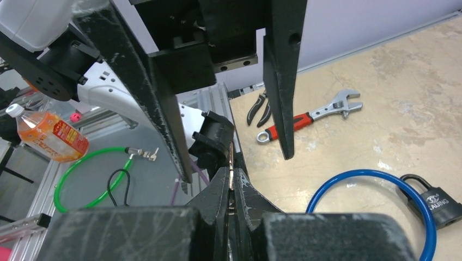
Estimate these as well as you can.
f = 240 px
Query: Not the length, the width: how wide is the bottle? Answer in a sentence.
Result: My estimate is 10.3 cm.
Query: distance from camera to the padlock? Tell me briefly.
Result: 34.2 cm.
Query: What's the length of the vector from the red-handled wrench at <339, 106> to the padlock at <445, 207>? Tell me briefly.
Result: Close to 26.4 cm.
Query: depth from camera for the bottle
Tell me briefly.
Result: Somewhere near 59.3 cm.
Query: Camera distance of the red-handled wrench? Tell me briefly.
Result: About 52.9 cm.
